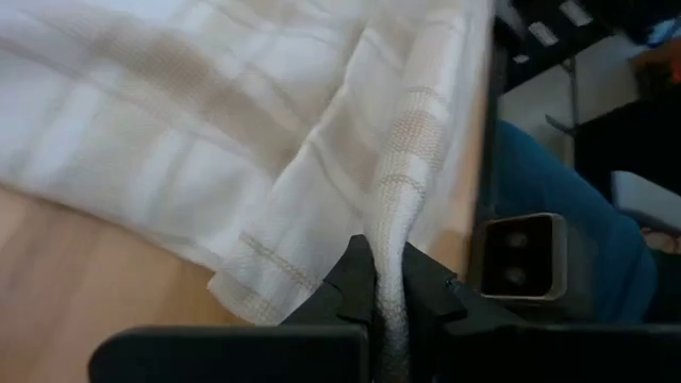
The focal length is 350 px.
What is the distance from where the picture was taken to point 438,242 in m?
0.19

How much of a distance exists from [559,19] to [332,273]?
1.810ft

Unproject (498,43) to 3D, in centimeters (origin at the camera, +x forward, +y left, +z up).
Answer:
(28.0, -12.7, 12.5)

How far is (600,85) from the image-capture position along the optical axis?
234.9cm

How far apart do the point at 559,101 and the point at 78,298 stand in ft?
8.33

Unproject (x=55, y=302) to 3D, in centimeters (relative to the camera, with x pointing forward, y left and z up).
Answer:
(10.1, 8.5, -3.2)

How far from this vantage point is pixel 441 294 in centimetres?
6.7

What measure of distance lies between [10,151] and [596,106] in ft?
9.21

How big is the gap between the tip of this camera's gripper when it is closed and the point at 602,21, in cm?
54.2

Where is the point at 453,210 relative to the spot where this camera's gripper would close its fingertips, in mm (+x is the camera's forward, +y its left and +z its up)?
(91, -54, 11)

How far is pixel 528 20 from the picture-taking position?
476mm

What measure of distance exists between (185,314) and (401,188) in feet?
0.28

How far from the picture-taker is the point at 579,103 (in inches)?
83.97

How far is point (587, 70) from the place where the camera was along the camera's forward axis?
231.1 centimetres

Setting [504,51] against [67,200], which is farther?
[504,51]

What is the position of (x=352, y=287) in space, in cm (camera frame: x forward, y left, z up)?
(7.0, -0.2, -1.9)

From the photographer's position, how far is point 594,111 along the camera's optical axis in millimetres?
2192

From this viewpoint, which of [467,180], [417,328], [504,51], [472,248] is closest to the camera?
[417,328]

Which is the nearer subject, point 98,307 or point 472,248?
point 98,307

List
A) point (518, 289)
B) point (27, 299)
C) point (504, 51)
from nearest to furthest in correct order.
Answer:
point (27, 299)
point (518, 289)
point (504, 51)

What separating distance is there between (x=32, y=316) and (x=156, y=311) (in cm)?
3.2

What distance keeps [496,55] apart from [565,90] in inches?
94.72

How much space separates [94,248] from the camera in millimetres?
110

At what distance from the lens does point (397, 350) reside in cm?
7.6

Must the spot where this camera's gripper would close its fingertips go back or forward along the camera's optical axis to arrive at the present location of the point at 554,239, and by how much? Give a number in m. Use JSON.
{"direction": "forward", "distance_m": 0.045}

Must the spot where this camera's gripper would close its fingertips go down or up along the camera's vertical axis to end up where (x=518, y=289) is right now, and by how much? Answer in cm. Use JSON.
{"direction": "down", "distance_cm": 2.3}
